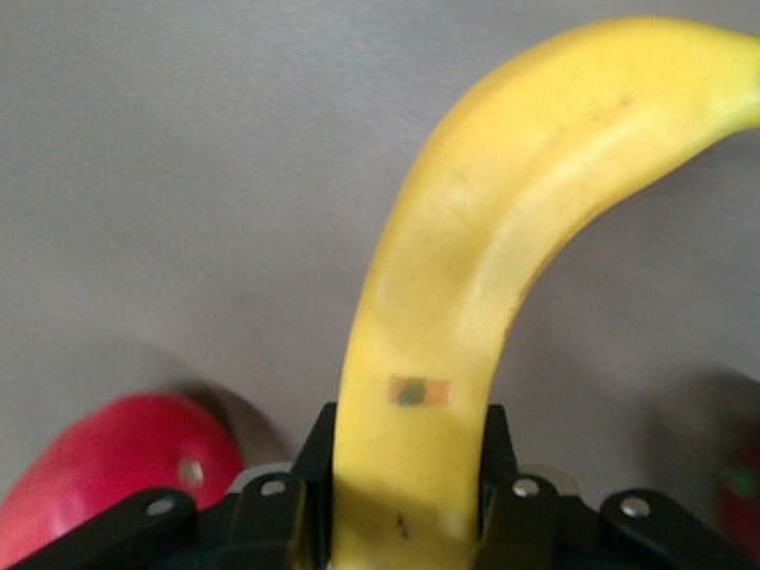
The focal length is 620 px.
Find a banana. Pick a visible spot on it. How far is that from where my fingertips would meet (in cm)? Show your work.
Where the fingertips would meet: at (412, 460), depth ≈ 16.4 cm
Banana: at (612, 103), depth ≈ 12.0 cm
Ahead = object depth − fingertip depth = 12.0 − 16.4 = -4.4 cm
Right of the fingertips ≈ 4.1 cm
Down from the fingertips ≈ -8.6 cm
Straight-line distance = √(ahead² + right² + down²) = √((-4.4)² + 4.1² + (-8.6)²) = 10.5 cm
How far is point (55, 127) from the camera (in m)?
0.24
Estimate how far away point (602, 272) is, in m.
0.22
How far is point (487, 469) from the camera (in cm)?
12.8
